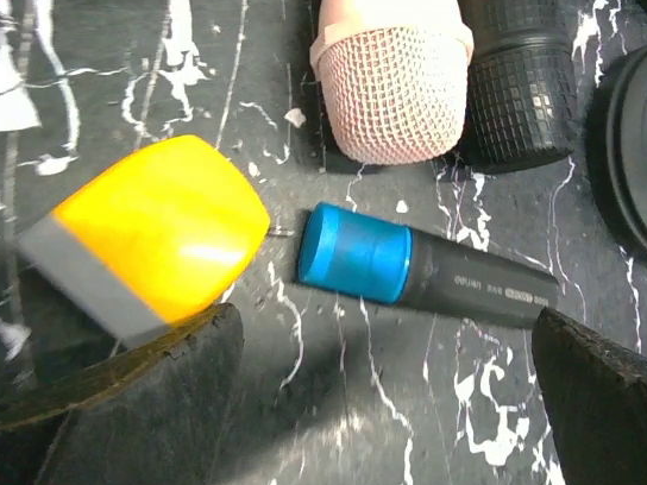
Input: Verify: width of the blue-capped marker near (370, 258) > 6 cm?
Output: no
Input: depth check: the blue-capped marker near (370, 258) vs the cream microphone near (390, 52), which is farther
Answer in a sentence.
Output: The blue-capped marker is the farther one.
